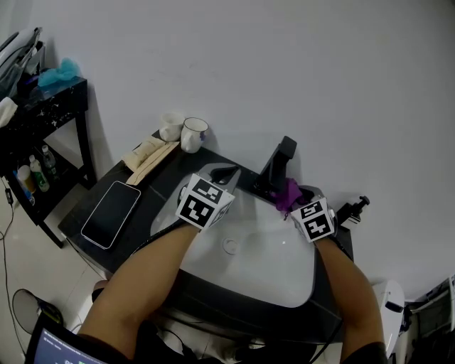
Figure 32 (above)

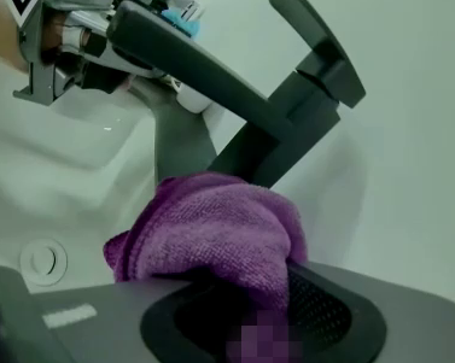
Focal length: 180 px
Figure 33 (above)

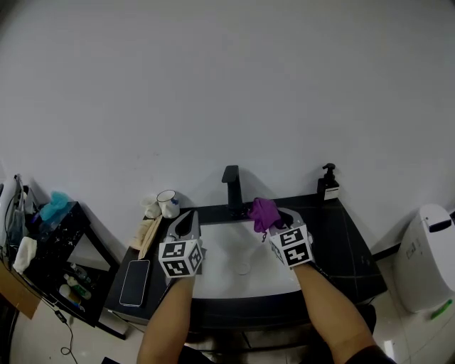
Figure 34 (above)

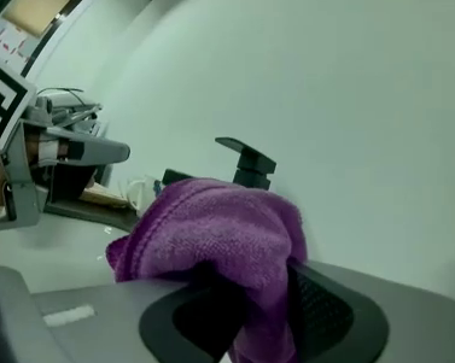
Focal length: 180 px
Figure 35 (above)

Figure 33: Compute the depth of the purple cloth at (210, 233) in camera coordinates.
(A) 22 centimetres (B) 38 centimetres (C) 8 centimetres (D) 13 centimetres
C
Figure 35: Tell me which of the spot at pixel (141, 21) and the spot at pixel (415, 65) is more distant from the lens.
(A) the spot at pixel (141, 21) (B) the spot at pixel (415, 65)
A
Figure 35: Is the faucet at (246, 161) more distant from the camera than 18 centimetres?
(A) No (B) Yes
B
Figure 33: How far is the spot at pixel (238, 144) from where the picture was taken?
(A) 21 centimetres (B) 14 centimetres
B
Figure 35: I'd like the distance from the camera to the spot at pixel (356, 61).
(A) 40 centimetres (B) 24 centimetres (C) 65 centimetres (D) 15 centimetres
B
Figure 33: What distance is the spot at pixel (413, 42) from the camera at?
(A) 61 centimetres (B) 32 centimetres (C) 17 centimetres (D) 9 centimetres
D
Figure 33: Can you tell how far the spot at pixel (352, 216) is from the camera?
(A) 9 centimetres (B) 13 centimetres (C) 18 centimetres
B
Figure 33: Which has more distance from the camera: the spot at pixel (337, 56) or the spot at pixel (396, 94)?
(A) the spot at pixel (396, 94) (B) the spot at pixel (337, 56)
A
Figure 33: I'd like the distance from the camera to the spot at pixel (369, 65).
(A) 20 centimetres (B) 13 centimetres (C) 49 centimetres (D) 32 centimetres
B
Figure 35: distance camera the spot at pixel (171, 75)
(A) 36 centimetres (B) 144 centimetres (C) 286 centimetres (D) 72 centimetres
D
